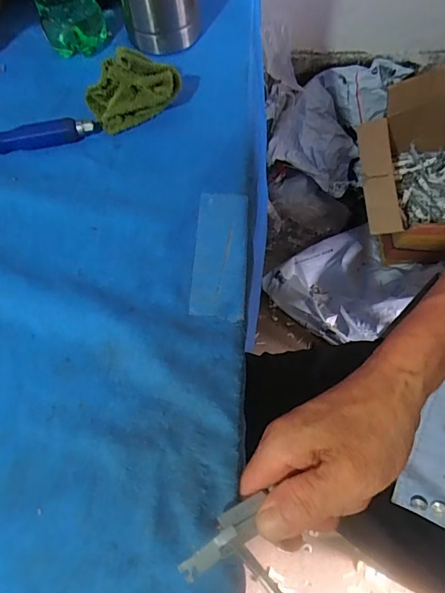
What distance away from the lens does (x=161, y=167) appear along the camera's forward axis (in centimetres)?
38.1

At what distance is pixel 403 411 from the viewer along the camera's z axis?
0.238m

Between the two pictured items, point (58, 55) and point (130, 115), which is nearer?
point (130, 115)

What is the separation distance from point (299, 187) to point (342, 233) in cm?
15.8

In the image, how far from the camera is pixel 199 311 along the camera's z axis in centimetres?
32.0

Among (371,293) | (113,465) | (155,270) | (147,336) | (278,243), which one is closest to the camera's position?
(113,465)

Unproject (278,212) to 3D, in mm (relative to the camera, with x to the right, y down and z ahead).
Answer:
(131, -196, 991)

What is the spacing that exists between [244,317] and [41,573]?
206 mm

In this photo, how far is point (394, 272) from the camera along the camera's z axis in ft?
3.173

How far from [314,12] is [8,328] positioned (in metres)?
0.960

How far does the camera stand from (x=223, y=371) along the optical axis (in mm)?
299

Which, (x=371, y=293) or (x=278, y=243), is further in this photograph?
(x=278, y=243)

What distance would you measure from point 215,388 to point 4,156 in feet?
0.943

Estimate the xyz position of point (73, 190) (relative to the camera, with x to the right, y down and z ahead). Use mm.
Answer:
(-131, -93, 370)

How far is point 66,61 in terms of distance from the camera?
44.0 centimetres

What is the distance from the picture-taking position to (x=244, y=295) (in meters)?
0.327

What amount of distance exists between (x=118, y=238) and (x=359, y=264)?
779mm

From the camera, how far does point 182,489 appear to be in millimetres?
269

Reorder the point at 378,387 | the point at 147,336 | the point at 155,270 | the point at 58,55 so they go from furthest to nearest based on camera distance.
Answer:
the point at 58,55
the point at 155,270
the point at 147,336
the point at 378,387

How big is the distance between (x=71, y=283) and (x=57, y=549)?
18.2 cm

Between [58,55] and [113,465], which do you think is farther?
[58,55]

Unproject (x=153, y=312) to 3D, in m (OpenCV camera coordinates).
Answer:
(-0.052, 0.012, 0.319)

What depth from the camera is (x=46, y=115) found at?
0.396m
